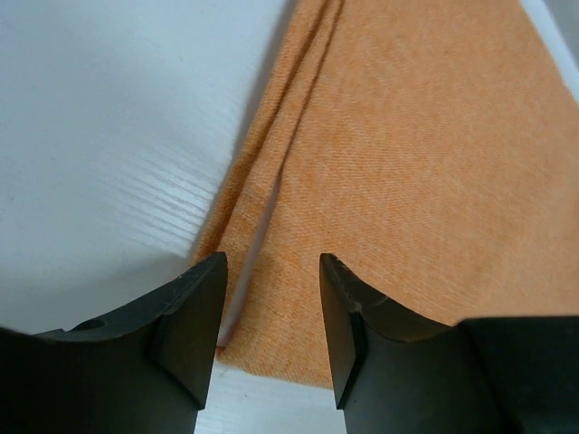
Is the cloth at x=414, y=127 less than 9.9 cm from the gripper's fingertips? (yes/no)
No
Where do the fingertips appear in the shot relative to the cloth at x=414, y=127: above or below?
Below
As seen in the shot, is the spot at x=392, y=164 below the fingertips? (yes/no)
No
